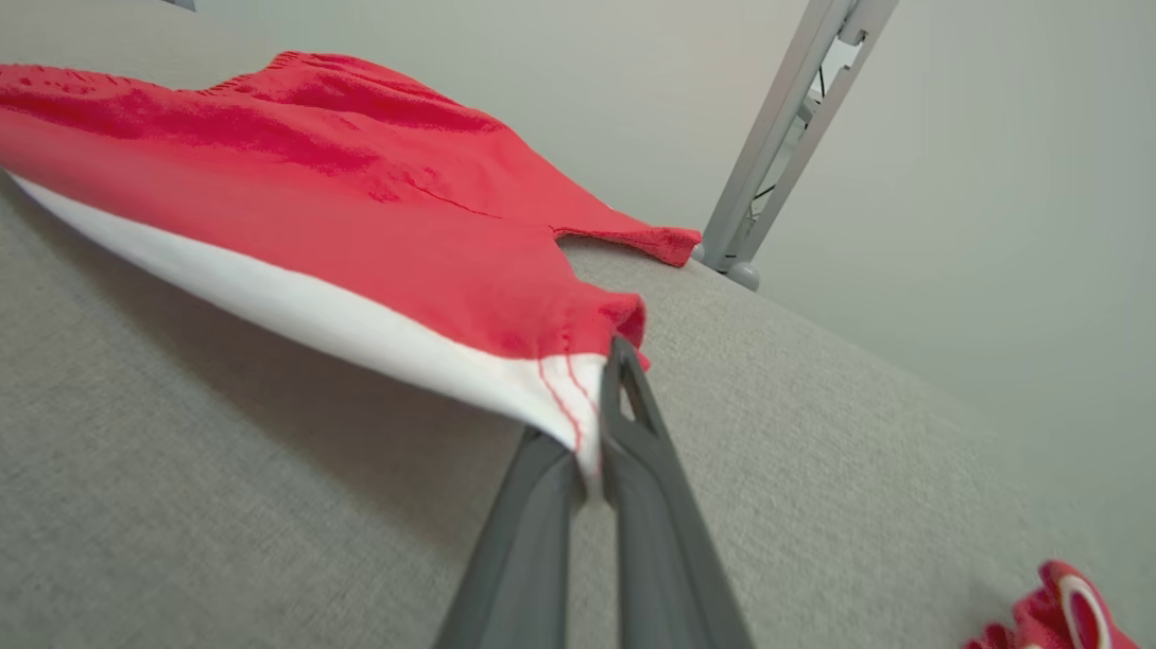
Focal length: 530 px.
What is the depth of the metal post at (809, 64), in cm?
52.3
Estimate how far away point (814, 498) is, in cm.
21.3
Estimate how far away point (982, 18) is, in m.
0.443
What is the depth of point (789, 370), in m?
0.284
